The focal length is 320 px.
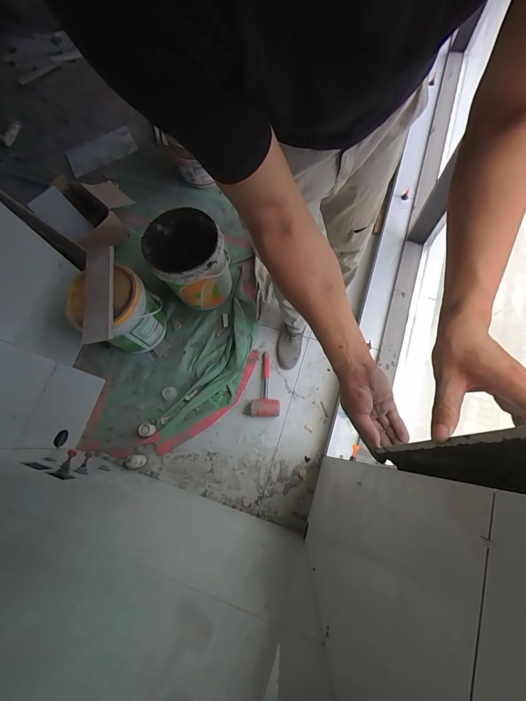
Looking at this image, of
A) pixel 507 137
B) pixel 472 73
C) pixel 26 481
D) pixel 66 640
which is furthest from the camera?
pixel 472 73

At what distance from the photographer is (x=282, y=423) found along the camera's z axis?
4.540 ft

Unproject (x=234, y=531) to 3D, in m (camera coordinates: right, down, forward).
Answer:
(-0.115, 0.734, 1.279)

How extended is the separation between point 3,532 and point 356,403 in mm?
1008

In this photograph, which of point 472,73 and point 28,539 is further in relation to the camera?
point 472,73

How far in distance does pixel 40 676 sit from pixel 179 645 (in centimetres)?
42.3

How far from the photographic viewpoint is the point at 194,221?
1612 mm

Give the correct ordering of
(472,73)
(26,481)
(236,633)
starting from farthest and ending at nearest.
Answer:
1. (472,73)
2. (236,633)
3. (26,481)

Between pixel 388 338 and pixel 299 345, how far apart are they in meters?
0.379

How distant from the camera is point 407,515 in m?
0.579

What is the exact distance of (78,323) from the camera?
118.2cm

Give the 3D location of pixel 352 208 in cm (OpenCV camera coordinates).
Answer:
(24.4, -39.0, 86.6)

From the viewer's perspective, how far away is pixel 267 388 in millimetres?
1403

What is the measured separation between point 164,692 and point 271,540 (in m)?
0.577

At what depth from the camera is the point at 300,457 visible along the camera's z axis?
1337mm

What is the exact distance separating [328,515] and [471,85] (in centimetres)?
222.7

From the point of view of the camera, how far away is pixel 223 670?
1111 mm

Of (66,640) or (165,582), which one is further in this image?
(165,582)

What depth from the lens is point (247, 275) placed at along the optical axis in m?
1.598

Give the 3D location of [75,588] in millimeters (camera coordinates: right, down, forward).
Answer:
(-626, 793, 1055)

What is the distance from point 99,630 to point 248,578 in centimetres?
52.4

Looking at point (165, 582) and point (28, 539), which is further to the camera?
point (165, 582)

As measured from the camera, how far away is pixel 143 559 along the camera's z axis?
1.204 m
